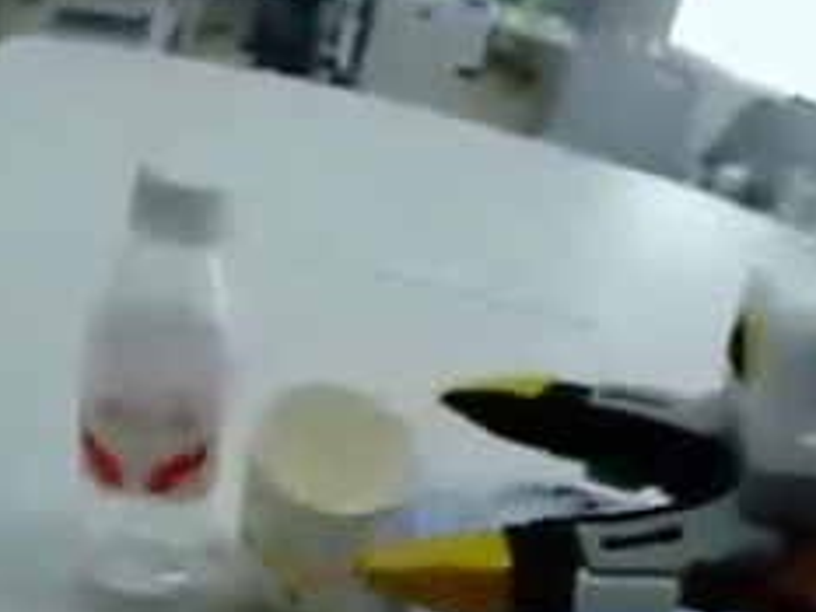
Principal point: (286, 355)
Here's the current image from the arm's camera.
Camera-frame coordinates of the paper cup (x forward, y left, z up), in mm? (277, 3, -33)
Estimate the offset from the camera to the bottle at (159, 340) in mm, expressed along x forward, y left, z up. (228, 55, 8)
